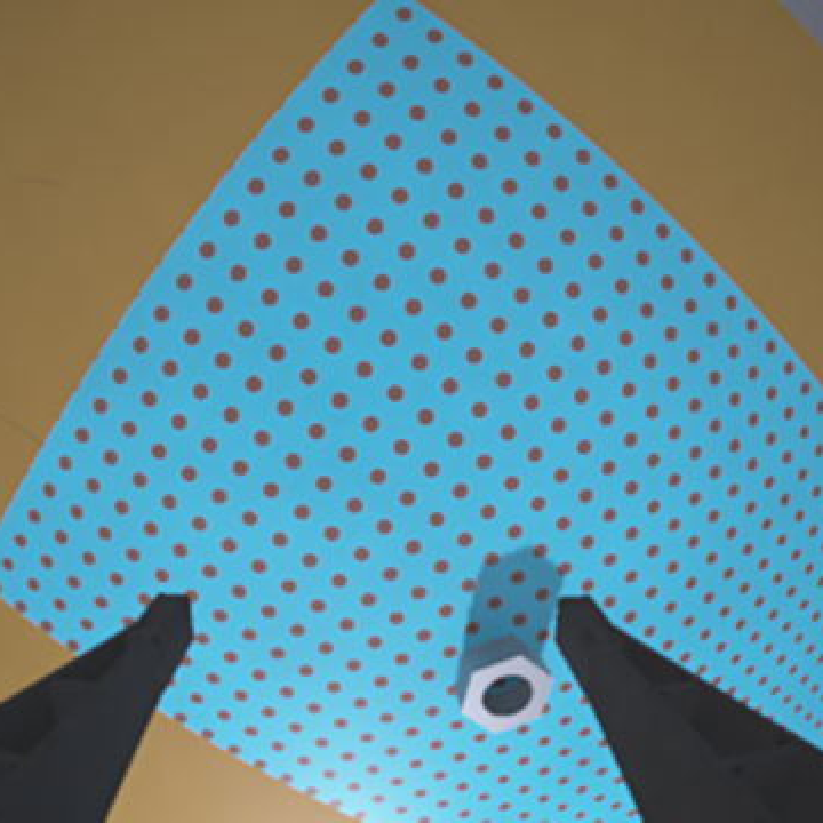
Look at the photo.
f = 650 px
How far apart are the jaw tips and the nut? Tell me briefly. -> Distance from the fingertips to the nut: 12.0cm.
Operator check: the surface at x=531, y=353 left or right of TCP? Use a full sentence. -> To grasp the surface at x=531, y=353, the jaws have to slide right.
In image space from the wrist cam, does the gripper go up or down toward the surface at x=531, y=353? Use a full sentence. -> Judging by the wrist camera, the tool tip reaches alignment with the surface at x=531, y=353 by moving up.
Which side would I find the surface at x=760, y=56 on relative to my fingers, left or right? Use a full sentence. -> For alignment with the surface at x=760, y=56, the direction of travel is right.
